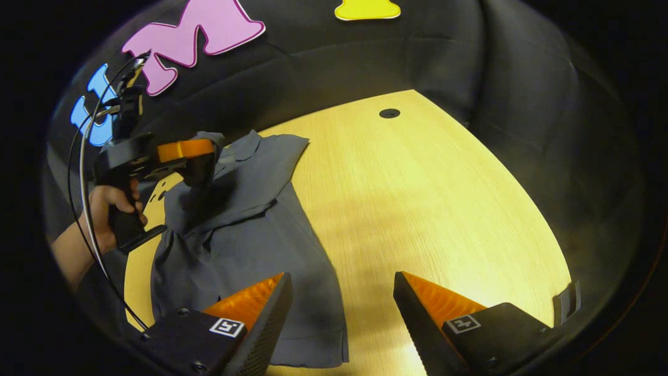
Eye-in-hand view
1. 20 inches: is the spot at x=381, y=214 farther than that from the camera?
Nope
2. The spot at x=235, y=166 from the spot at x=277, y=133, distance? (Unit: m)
0.170 metres
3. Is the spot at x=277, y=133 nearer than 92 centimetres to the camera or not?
Yep
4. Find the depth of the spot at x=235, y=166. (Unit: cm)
49.8 centimetres
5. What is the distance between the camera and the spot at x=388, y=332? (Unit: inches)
6.9 inches
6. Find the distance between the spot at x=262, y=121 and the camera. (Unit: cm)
57.0 centimetres
